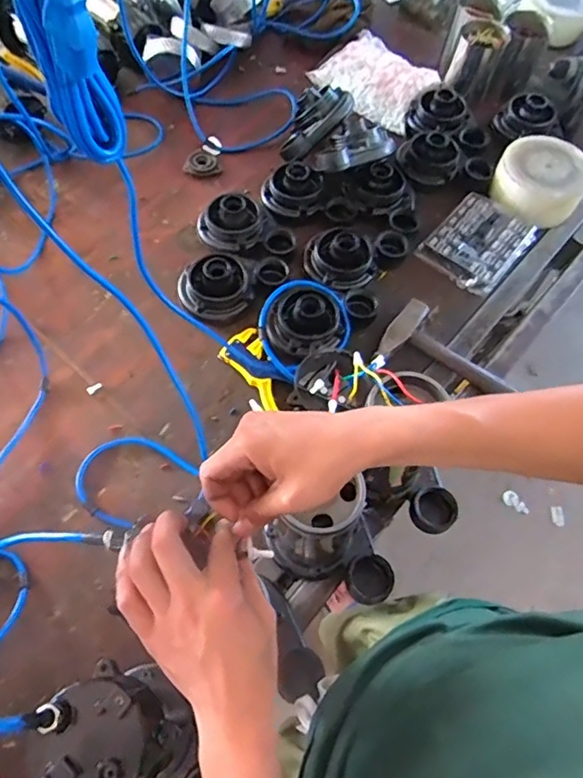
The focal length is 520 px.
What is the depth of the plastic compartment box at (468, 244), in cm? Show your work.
Opposite edges: (516, 218), (460, 289)
Physical span ≈ 15.2 cm
Span in pixels = √((516 - 460)² + (289 - 218)²) = 90 px
Depth = focal length · physical span / span in pixels = 520 · 15.2 / 90 = 87.8 cm
